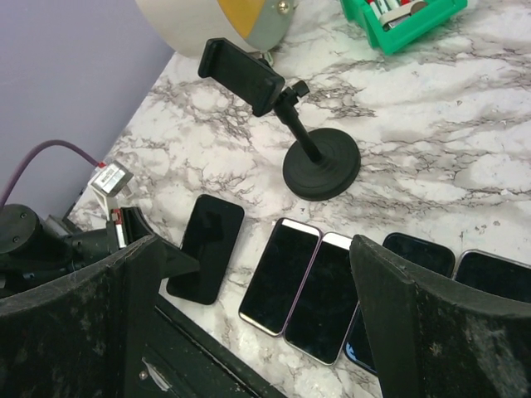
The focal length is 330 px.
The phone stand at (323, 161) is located 31.7 cm from the end effector's fingertips.
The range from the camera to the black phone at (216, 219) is 47.9 cm.
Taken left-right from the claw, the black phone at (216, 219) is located 6.8 cm to the left.
